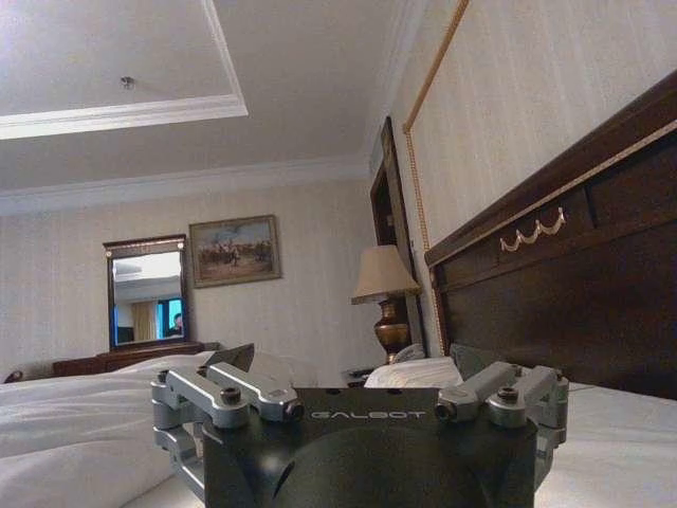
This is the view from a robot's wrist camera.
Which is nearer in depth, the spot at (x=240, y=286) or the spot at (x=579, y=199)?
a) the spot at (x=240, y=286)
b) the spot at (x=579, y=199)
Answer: b
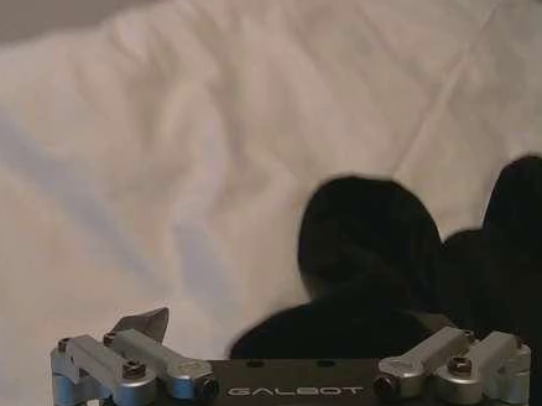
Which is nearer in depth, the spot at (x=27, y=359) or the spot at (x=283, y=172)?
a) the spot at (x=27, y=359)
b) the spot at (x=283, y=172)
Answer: a
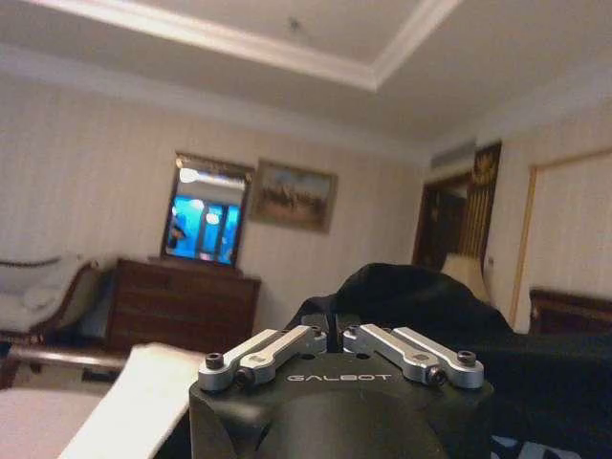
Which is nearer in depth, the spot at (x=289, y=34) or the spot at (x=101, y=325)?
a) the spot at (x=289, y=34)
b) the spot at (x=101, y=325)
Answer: a
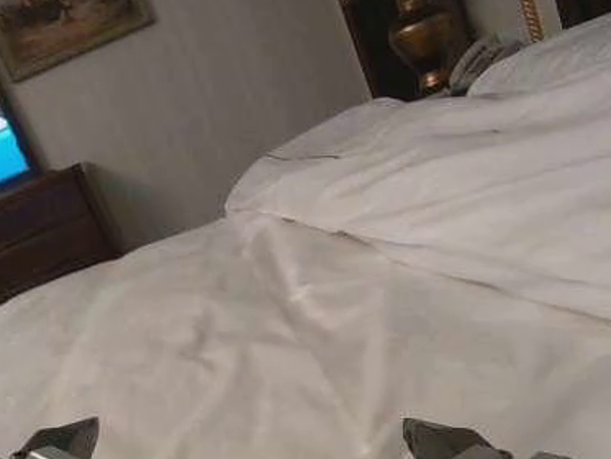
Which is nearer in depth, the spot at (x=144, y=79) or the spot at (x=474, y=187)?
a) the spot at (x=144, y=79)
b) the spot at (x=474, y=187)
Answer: b
